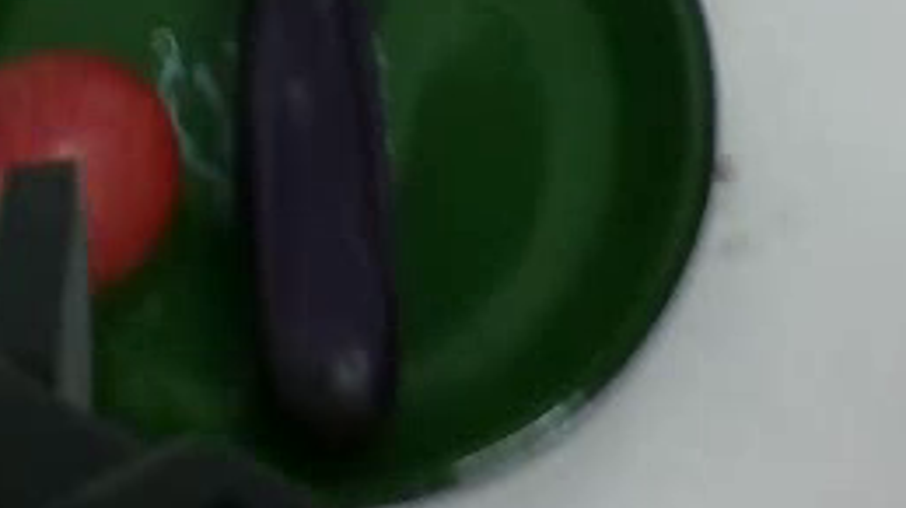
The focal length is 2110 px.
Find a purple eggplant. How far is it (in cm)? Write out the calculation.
Location: (313, 152)
Edge pixels: (244, 70), (377, 64)
Size in pixels = sqrt((377 - 244)^2 + (70 - 64)^2) = 133 px
Actual size ≈ 3.3 cm
Depth = focal length * actual size / size in pixels = 2110 * 3.3 / 133 = 52.4 cm
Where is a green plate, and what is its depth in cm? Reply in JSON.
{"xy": [543, 61], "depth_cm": 55.2}
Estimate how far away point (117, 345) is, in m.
0.523
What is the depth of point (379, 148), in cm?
51.2
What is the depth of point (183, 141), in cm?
54.6
